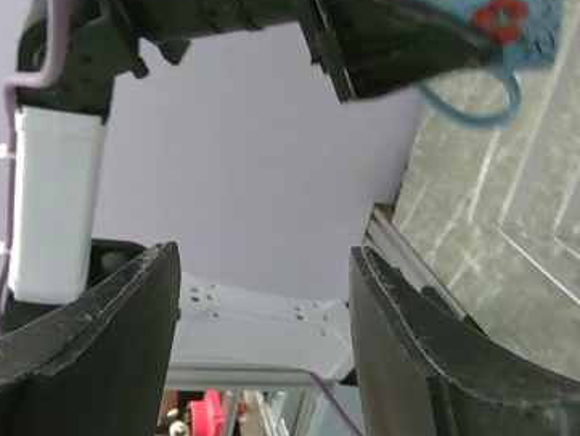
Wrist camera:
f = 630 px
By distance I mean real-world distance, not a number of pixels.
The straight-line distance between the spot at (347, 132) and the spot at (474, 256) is twenty-seven centimetres.
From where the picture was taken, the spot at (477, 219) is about sixty-six centimetres away.
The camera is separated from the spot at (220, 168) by eighty-six centimetres.
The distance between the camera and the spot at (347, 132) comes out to eighty-eight centimetres.
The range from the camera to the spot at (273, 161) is eighty-seven centimetres.
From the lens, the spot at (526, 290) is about sixty-two centimetres away.
